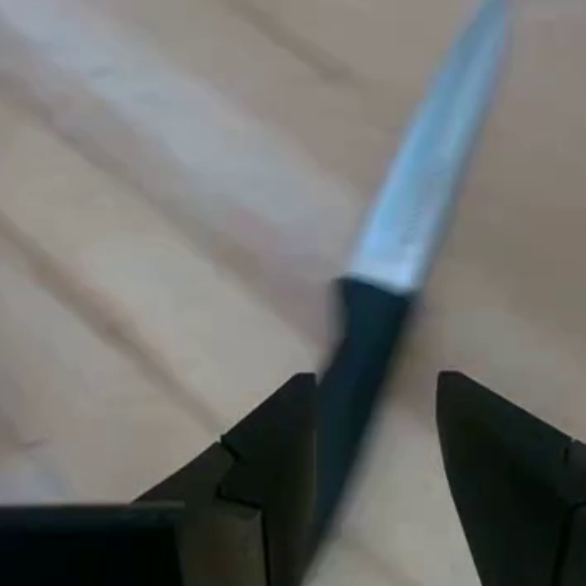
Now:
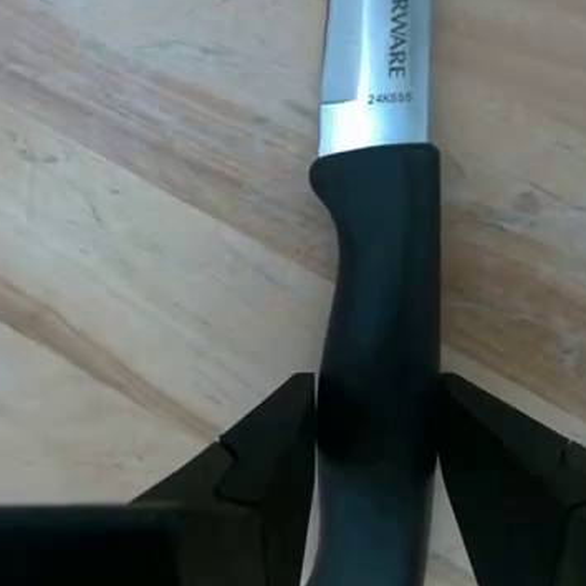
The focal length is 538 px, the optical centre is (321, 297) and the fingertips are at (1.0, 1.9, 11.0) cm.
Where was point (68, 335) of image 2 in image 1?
[143, 345]
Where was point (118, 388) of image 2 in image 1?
[166, 383]
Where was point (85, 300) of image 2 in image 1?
[157, 326]
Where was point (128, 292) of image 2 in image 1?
[184, 328]
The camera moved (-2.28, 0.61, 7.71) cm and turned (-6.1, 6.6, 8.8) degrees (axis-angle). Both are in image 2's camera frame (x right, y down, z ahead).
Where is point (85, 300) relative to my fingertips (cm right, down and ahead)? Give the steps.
In image 1: (157, 326)
Lens distortion: small
Corrected for the turn = (157, 326) rotated by (6.1, -6.6, -8.8) degrees = (89, 300)
Disparity in x = 89 - 85 = 4 px, too small to triangulate
Depth: about 9.6 cm
Right of the camera = (x - centre x) * depth / focal length = (85 - 321) * 9.6 / 538 = -4.2 cm
Down from the camera = (y - centre y) * depth / focal length = (300 - 297) * 9.6 / 538 = 0.1 cm
From the fingertips = (right, down, depth) - fingertips = (-4.2, 0.1, 9.6) - (1.0, 1.9, 11.0) = (-5.2, -1.8, -1.4) cm
Between the fingers? no
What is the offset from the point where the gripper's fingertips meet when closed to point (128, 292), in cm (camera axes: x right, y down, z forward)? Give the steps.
In image 1: (184, 328)
Lens distortion: small
Corrected for the turn = (184, 328) rotated by (6.1, -6.6, -8.8) degrees = (119, 297)
Disparity in x = 119 - 128 = -9 px, too small to triangulate
Depth: about 9.4 cm
Right of the camera = (x - centre x) * depth / focal length = (128 - 321) * 9.4 / 538 = -3.4 cm
Down from the camera = (y - centre y) * depth / focal length = (292 - 297) * 9.4 / 538 = -0.1 cm
From the fingertips = (right, down, depth) - fingertips = (-3.4, -0.1, 9.4) - (1.0, 1.9, 11.0) = (-4.4, -2.0, -1.6) cm
Between the fingers? no
